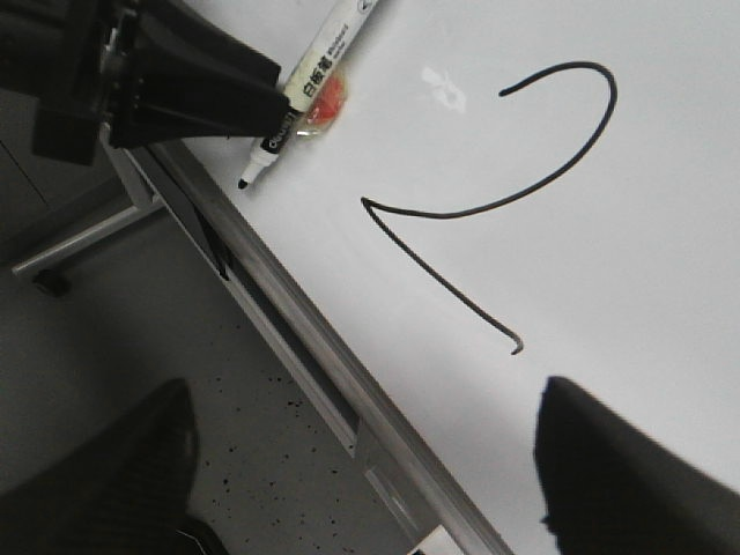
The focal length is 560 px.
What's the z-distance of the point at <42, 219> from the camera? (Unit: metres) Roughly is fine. roughly 1.23m
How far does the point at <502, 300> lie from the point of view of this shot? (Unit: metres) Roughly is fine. roughly 0.25m
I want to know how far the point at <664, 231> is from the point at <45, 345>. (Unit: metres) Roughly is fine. roughly 1.34m
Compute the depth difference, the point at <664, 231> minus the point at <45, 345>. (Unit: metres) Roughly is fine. roughly -1.04m
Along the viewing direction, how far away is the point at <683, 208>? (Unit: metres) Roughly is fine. roughly 0.21m
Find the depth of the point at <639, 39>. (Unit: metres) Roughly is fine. roughly 0.21m
